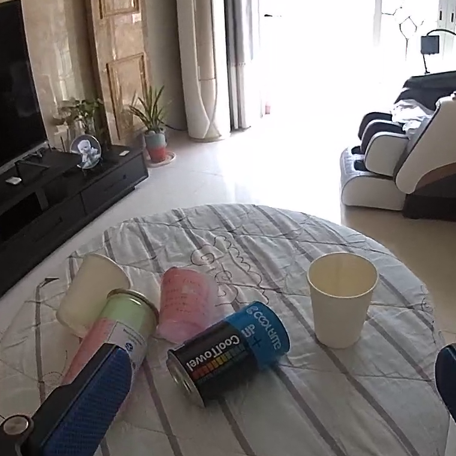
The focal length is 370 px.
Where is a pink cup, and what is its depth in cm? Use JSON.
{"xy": [187, 306], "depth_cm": 37.8}
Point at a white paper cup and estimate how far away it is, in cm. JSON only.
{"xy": [343, 279], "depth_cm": 39.9}
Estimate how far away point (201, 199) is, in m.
2.080
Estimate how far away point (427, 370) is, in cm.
36.3
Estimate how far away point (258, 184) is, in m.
2.217
